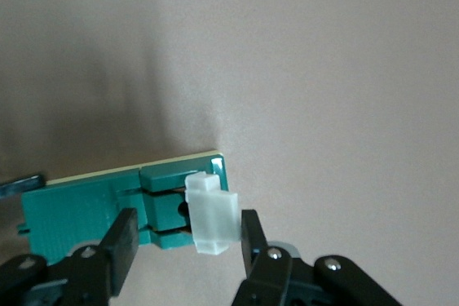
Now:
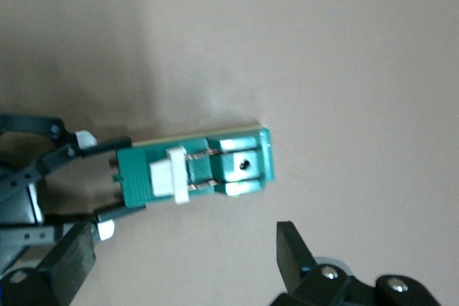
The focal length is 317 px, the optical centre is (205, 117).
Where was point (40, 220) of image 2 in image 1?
out of view
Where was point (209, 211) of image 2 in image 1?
[156, 260]
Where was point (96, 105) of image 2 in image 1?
[3, 133]
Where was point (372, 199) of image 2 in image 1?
[364, 234]
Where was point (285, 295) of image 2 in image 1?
on the gripper
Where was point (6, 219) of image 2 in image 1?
out of view
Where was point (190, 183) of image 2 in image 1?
hidden
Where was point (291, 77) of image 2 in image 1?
[253, 86]
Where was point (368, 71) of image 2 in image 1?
[351, 75]
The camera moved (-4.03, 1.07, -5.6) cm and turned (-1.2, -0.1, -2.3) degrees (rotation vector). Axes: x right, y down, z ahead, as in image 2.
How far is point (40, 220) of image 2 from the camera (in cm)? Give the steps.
Match in image 1: out of view, so can't triangulate
Depth by eye ≈ 21.1 cm
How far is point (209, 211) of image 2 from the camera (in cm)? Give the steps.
Match in image 1: (156, 260)
Lens distortion: small
Without the rotation = (156, 260) rotated by (1.2, 0.1, 2.3) degrees = (151, 250)
Disparity in x = 151 - 209 = -58 px
Pixels from centre = 151 - 205 = -54 px
Depth = (focal length * move right - pixels from centre * move ahead) / disparity = (317 * (-4.03) - (-54) * (-5.6)) / (-58) = (-1277.51 - 302.4) / (-58) = -1579.91 / (-58) = 27.2 cm
